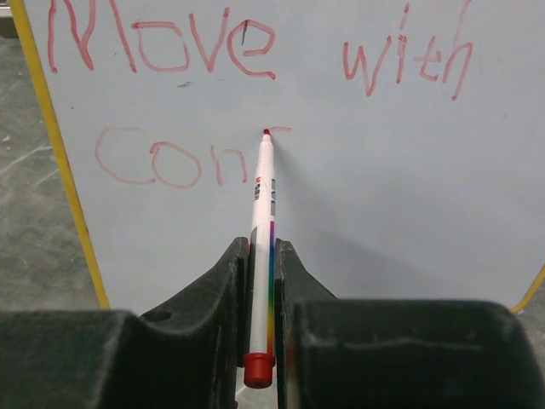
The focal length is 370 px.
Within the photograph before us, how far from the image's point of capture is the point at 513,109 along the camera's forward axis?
0.685 ft

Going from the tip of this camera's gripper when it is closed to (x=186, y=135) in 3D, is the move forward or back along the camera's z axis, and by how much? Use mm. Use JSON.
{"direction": "forward", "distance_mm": 57}

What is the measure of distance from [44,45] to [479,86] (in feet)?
0.734

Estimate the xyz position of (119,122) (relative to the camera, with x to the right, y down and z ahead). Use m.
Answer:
(-0.082, -0.044, 0.200)

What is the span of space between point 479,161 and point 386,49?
3.85 inches

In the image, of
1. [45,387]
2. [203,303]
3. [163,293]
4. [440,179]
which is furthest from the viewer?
[163,293]

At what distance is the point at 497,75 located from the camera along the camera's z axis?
197mm

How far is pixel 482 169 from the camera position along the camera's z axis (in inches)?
9.12

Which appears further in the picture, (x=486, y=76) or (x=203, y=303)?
(x=486, y=76)

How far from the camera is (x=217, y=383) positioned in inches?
2.85

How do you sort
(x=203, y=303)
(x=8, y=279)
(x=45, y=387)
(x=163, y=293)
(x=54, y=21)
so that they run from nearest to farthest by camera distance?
(x=45, y=387)
(x=203, y=303)
(x=54, y=21)
(x=163, y=293)
(x=8, y=279)

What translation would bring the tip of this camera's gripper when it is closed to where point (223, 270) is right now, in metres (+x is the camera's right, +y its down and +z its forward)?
(-0.012, 0.002, -0.037)

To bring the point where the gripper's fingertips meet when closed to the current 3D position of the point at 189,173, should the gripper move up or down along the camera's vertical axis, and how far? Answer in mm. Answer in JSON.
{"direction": "up", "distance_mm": 37}

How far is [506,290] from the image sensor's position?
0.987 ft

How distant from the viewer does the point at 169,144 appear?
209 mm

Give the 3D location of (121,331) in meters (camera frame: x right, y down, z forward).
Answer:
(-0.016, 0.013, 0.039)

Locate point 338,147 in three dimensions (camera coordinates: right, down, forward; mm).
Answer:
(39, -33, 217)

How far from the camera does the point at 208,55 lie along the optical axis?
7.21 inches

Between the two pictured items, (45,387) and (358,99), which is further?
(358,99)

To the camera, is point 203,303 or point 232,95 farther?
point 232,95

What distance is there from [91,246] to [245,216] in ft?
0.347

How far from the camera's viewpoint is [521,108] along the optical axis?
20.9 cm

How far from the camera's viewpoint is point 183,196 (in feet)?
0.753

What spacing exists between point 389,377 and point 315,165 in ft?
0.643

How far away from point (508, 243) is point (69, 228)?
0.363m

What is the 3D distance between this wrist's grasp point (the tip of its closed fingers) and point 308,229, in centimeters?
10.5

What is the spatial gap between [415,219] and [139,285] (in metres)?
0.201
